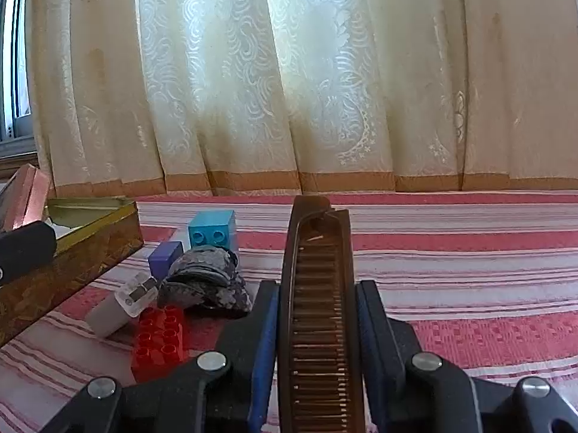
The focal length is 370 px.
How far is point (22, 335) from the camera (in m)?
0.201
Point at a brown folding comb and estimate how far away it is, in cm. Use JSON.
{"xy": [318, 347], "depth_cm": 10.0}
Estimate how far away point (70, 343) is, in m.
0.202
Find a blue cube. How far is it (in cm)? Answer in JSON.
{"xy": [212, 228], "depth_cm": 26.3}
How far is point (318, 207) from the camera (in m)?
0.141
